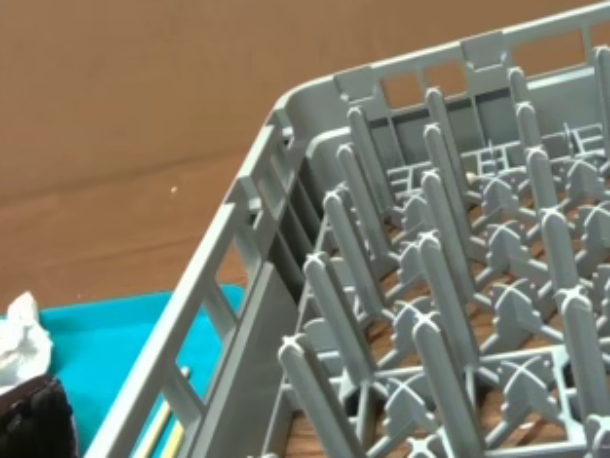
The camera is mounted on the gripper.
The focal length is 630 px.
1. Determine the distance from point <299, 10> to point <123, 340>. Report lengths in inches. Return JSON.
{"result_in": 13}
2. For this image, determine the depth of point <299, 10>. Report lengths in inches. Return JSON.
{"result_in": 23}
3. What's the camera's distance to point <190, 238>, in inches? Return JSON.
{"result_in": 22}
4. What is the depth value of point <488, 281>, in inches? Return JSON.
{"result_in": 14}
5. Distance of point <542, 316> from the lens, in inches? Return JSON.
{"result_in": 13}
